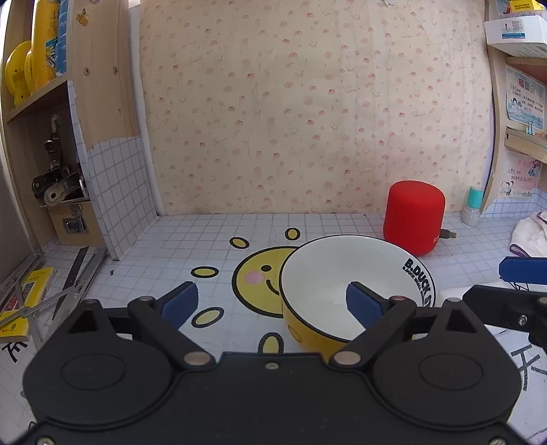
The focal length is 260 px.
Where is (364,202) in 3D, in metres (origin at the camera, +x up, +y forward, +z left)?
(0.035, 0.394, -0.152)

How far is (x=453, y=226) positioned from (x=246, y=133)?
0.364 metres

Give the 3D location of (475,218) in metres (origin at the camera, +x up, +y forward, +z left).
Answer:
(0.009, 0.329, -0.346)

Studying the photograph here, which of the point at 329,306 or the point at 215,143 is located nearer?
the point at 329,306

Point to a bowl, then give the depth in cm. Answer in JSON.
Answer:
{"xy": [328, 274], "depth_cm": 21.2}

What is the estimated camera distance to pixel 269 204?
1.352 feet

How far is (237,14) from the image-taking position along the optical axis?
265mm

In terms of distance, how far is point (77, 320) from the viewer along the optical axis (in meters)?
0.069

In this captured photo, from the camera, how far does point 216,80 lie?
31.3cm

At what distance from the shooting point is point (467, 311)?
6.9 cm

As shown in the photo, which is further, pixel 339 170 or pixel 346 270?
pixel 339 170

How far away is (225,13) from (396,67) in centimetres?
25.7

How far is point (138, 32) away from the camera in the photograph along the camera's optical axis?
27.4 cm

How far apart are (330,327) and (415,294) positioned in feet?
0.263

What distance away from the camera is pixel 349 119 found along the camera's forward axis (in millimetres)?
332

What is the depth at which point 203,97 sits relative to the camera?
32.6cm

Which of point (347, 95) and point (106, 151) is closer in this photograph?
point (106, 151)

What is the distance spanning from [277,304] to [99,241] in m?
0.299
